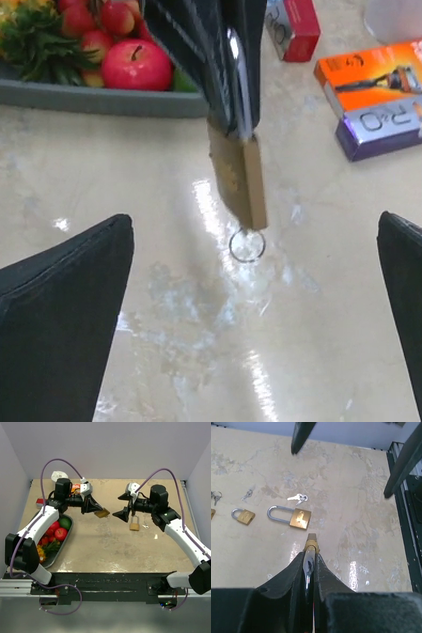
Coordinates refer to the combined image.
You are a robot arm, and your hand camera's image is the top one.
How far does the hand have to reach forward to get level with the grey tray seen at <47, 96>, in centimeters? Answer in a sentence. Counting only the direction the gripper points, the grey tray seen at <47, 96> is ahead of the jaw tips by 27.6 cm.
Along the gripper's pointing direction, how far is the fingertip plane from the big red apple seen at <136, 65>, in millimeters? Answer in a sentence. Moving straight along its axis, the tool tip reaches the level of the big red apple seen at <136, 65> after 305 mm.
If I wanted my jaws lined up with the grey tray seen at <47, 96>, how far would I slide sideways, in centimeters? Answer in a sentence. Measured left/right from the fingertips, the grey tray seen at <47, 96> sits 23.2 cm left.
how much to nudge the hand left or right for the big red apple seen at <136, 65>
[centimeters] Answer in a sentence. The TCP must translate sideways to align with the big red apple seen at <136, 65>, by 13.4 cm left.
